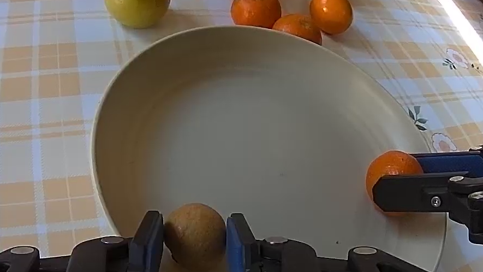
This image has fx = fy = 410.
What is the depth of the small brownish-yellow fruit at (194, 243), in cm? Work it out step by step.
Physical size ≈ 2.3 cm
Endpoints: (194, 203), (194, 268)
Size in pixels = 268 - 203 = 65 px
Distance from the camera = focal length * physical size / size in pixels = 410 * 2.3 / 65 = 14.5 cm
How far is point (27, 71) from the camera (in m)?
0.240
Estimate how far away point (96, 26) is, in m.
0.280
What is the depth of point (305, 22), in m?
0.279
